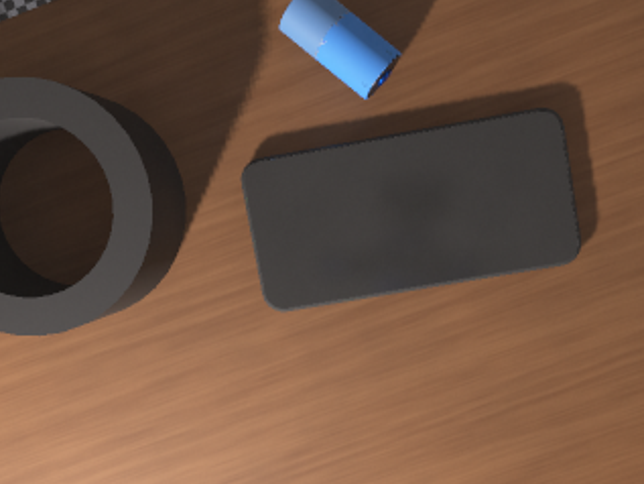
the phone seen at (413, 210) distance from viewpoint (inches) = 14.1
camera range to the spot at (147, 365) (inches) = 15.2
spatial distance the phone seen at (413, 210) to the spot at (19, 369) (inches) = 8.3
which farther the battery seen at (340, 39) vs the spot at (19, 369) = spot at (19, 369)
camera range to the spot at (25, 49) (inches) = 15.1
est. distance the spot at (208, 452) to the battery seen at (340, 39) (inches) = 8.2
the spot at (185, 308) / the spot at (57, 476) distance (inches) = 4.3
